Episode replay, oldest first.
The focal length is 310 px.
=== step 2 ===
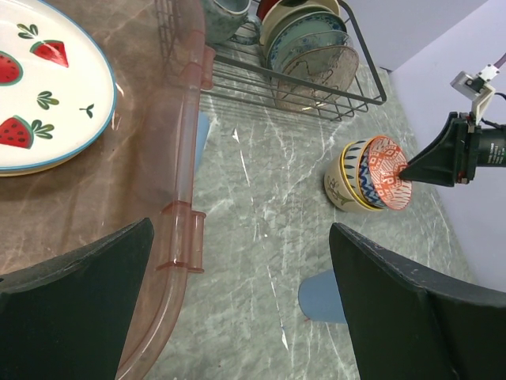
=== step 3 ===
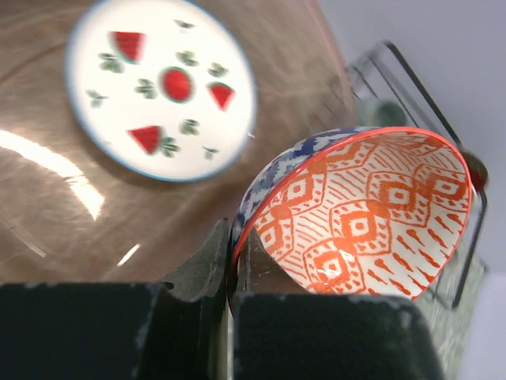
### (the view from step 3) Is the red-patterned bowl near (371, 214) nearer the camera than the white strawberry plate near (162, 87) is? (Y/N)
Y

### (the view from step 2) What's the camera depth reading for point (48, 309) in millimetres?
76

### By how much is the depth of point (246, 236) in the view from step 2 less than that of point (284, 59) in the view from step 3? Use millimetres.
67

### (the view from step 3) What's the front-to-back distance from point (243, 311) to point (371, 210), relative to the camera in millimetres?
145

